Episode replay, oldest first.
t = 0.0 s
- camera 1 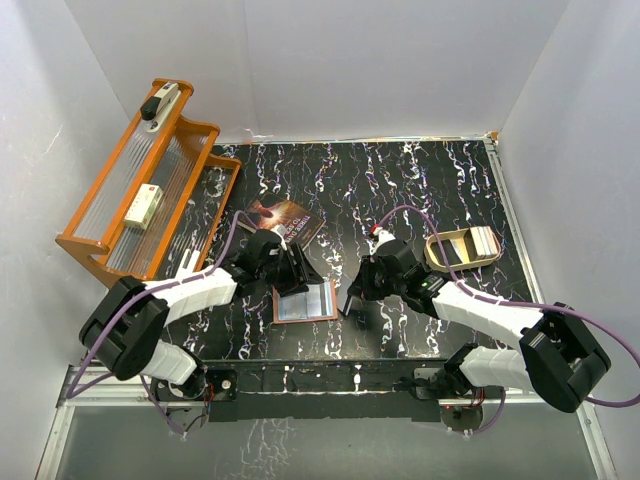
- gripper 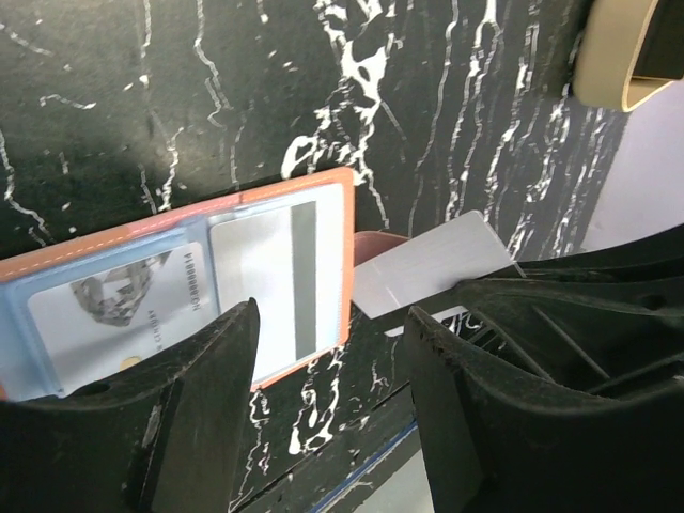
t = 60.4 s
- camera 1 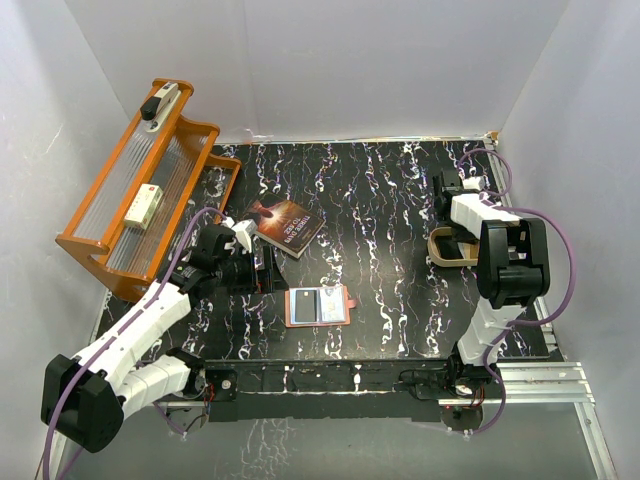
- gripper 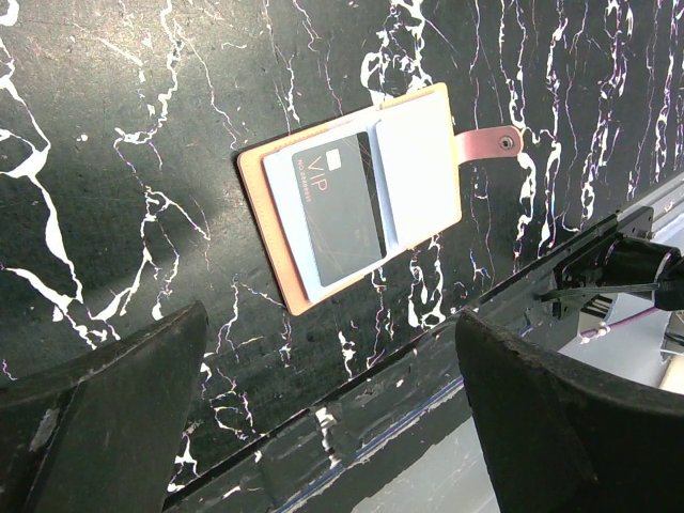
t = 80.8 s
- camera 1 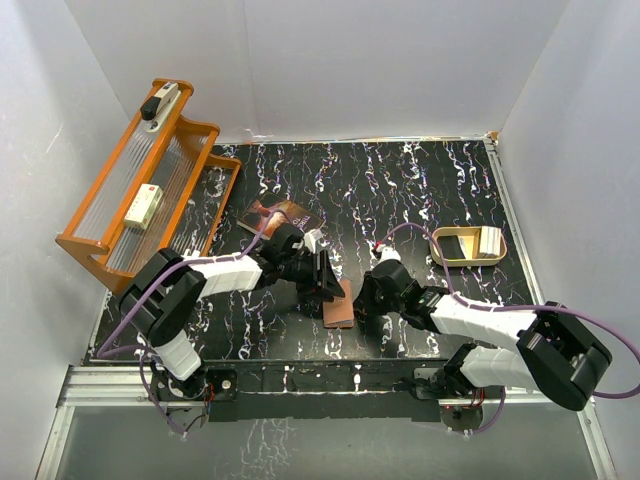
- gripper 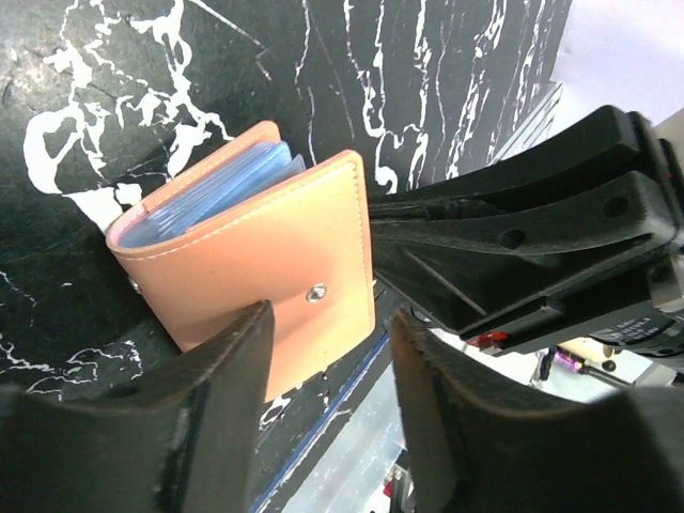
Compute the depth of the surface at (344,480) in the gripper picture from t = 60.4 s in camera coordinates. 34.0 cm from the camera.
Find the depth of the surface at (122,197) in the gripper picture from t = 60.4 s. I'd say 19.7 cm.
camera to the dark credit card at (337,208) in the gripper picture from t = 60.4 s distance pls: Roughly 25.5 cm from the viewpoint.
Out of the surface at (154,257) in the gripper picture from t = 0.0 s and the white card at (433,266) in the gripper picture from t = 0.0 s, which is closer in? That's the surface at (154,257) in the gripper picture from t = 0.0 s.
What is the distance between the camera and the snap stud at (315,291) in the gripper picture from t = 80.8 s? The snap stud at (315,291) in the gripper picture from t = 80.8 s sits about 15.9 cm away.
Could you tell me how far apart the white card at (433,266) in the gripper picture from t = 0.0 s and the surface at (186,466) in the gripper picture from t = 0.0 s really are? Somewhere around 14.9 cm.
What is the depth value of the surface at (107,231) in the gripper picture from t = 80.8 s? Somewhere near 12.2 cm.
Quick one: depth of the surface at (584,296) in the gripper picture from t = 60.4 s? The camera is 46.1 cm from the surface at (584,296) in the gripper picture from t = 60.4 s.
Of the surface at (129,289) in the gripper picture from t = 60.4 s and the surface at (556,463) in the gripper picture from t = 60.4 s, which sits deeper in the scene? The surface at (129,289) in the gripper picture from t = 60.4 s is farther.
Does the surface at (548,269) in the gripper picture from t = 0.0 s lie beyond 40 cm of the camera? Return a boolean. False
